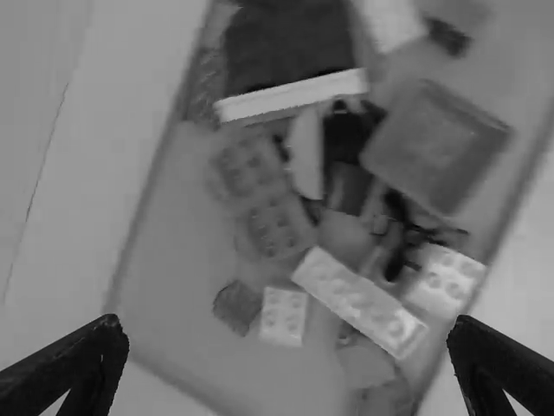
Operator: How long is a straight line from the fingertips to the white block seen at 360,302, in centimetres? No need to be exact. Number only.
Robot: 16
